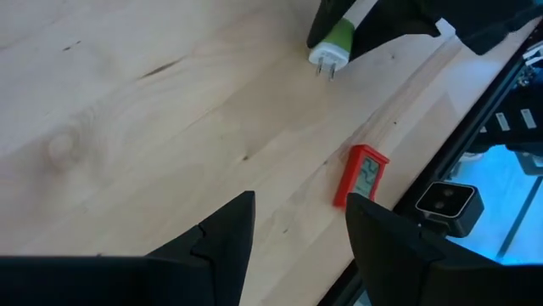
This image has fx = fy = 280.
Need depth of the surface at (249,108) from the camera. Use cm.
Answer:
21.9 cm
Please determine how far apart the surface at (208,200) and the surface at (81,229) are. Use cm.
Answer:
8.0 cm
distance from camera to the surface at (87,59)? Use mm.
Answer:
172 mm
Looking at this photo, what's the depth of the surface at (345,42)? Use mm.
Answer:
223 mm
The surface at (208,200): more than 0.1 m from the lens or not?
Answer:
yes
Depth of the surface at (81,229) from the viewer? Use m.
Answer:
0.169 m
